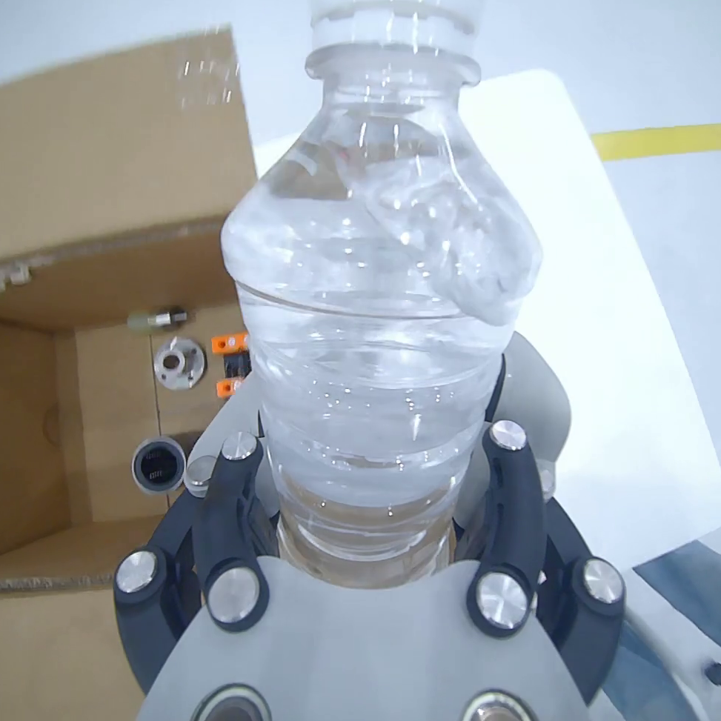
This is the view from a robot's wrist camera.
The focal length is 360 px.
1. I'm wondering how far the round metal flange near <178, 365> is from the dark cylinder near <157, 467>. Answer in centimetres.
10.4
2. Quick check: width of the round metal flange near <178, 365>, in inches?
2.2
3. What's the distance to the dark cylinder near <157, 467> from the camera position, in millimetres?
353
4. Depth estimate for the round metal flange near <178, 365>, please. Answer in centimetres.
39.6
